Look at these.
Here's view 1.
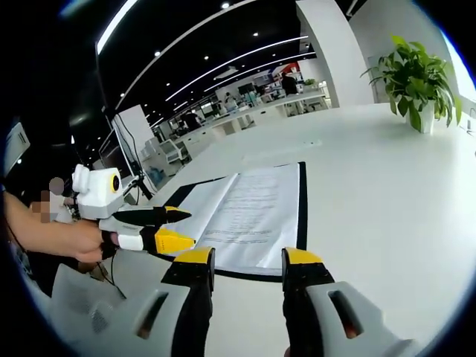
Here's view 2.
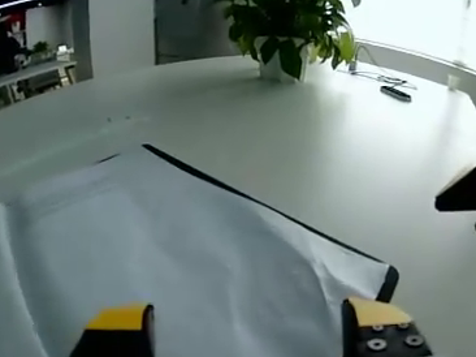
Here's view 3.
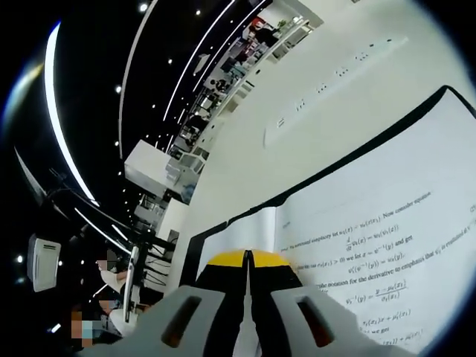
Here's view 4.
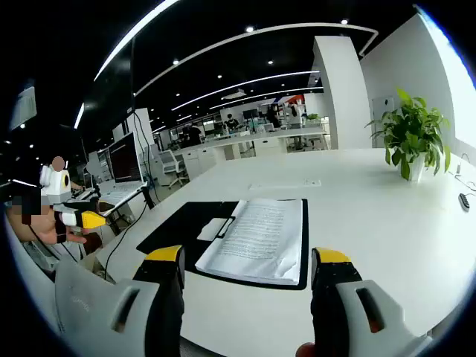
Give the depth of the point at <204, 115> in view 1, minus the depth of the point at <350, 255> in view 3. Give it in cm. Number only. 525.8
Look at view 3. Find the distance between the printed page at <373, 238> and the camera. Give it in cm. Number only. 5.4
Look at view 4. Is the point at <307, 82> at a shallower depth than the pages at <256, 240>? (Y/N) N
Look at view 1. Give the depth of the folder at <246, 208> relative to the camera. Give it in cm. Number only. 31.8
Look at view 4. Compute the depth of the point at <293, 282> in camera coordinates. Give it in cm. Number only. 22.2
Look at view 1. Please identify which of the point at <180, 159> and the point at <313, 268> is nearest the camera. point at <313, 268>
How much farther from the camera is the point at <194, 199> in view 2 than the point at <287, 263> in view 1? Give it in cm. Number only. 15.2
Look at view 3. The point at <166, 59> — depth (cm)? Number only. 261.7
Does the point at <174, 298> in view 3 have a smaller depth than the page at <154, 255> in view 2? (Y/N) Y
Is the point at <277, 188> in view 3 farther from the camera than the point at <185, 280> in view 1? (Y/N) Y
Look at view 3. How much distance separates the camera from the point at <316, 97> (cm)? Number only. 17.5
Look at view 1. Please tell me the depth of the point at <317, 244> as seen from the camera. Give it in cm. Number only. 19.6
